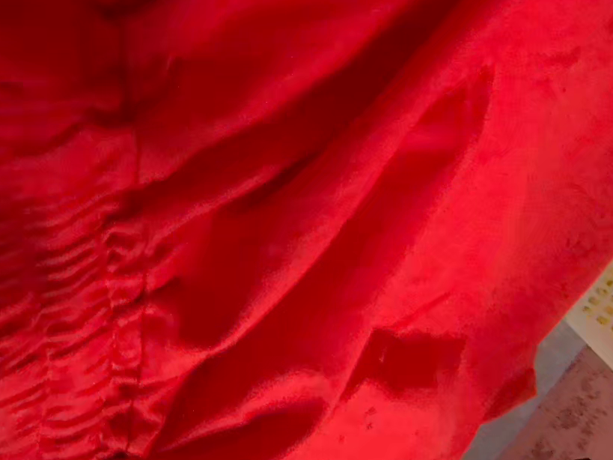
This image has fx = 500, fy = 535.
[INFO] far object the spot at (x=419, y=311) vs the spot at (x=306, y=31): spot at (x=419, y=311)
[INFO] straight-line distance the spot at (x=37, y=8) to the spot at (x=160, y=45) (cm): 2.7
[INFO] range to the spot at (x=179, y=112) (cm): 11.7
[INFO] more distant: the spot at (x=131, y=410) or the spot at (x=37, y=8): spot at (x=131, y=410)
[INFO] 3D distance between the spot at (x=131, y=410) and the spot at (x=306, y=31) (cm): 11.6
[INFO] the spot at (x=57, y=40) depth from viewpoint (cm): 9.6
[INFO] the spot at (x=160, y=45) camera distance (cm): 11.0
